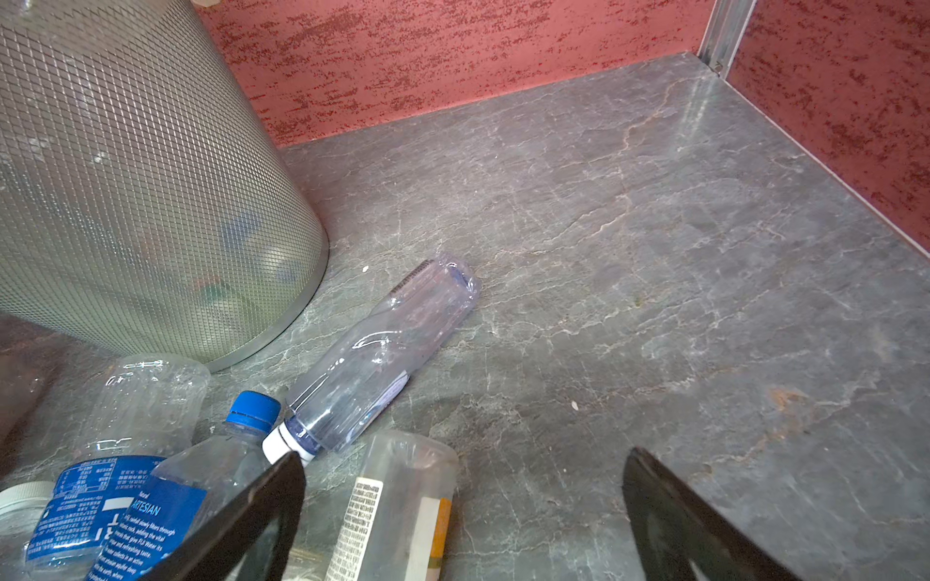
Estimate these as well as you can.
Is the blue-capped bottle located at (195, 482) within a radius of 300 mm around the gripper fingertips? Return a boolean.
Answer: true
